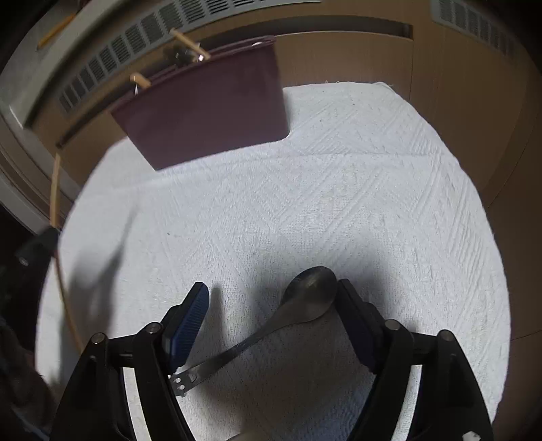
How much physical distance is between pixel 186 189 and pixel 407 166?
209mm

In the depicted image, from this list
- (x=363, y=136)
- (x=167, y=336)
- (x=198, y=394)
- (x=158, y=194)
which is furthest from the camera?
(x=158, y=194)

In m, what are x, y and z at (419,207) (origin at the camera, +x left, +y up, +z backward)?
(-0.114, 0.017, -0.128)

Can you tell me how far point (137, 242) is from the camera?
0.175 meters

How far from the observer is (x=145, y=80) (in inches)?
6.73

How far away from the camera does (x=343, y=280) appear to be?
0.345 ft

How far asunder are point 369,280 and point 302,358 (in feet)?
0.198

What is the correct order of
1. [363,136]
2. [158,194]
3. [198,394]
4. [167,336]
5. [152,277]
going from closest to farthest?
[167,336]
[198,394]
[152,277]
[363,136]
[158,194]

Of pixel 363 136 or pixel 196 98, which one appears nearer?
pixel 196 98

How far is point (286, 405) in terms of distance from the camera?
87mm

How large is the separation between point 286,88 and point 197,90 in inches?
7.28

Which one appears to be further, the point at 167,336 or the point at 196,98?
the point at 196,98

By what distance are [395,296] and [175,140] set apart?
0.780 feet

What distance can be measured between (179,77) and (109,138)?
38.0cm

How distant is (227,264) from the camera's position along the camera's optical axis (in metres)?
0.142

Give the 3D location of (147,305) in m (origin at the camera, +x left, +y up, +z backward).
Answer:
(0.097, -0.060, -0.138)

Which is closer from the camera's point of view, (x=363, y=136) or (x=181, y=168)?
(x=363, y=136)

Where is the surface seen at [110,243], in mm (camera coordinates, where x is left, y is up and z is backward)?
(182, -15, -187)

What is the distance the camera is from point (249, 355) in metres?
0.107

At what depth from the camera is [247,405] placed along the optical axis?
90 millimetres

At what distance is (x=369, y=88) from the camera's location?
23.4cm

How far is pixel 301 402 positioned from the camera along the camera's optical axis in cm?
8.6
